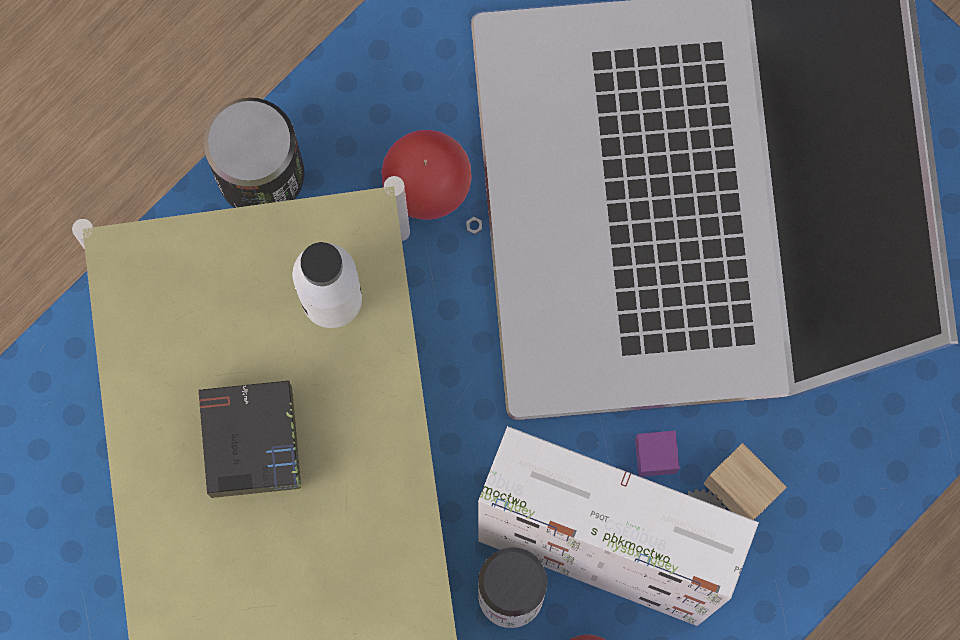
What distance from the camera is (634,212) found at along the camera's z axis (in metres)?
2.07

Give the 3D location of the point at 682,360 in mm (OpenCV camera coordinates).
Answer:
(168, 34, 2046)

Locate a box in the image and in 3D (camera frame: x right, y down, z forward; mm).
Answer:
(249,439), at (-173, 90, 1856)

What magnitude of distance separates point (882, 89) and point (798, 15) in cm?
13.6

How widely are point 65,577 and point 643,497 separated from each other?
0.54 m

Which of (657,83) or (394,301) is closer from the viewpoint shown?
(394,301)

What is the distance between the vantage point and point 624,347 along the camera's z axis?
2.05m

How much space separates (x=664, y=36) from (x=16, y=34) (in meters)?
1.21

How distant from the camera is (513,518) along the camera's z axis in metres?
1.78

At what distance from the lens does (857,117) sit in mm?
1959

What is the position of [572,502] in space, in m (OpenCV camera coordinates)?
(0.066, 0.130, 1.755)

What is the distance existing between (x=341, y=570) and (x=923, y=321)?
0.48m

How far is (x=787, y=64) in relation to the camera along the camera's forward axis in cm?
204.8

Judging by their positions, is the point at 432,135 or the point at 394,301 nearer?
the point at 394,301

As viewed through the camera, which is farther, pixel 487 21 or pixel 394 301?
pixel 487 21

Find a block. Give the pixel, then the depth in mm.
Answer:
(744,483), 1982 mm

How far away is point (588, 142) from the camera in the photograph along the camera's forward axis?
2.08 meters

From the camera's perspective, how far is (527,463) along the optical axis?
1.76 m

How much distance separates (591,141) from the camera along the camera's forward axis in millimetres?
2082
